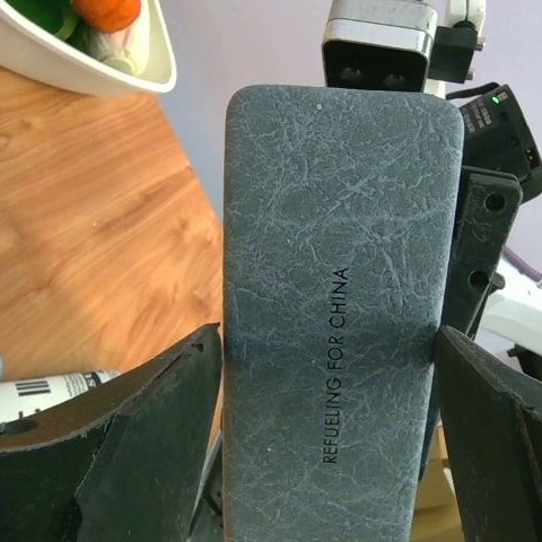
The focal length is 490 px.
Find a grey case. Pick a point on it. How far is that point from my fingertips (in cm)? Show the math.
Where the fingertips would meet: pixel (326, 332), depth ≈ 14.9 cm
Grey case: pixel (343, 157), depth ≈ 12.8 cm
Ahead = object depth - fingertip depth = 12.8 - 14.9 = -2.1 cm
Right of the fingertips ≈ 0.5 cm
Down from the fingertips ≈ -4.8 cm
Total distance = sqrt(ahead^2 + right^2 + down^2) = sqrt((-2.1)^2 + 0.5^2 + (-4.8)^2) = 5.3 cm
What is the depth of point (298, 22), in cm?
65.9
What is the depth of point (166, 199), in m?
0.61
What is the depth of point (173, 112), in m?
0.73
